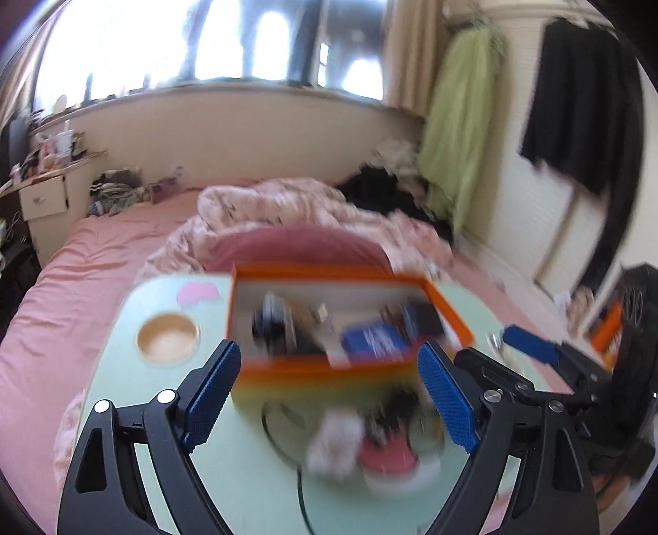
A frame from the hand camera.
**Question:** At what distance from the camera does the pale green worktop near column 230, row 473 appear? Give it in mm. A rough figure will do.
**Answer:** 151 mm.

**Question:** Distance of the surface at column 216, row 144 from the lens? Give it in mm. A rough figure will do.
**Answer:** 1013 mm.

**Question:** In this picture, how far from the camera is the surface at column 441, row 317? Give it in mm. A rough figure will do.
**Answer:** 278 mm.

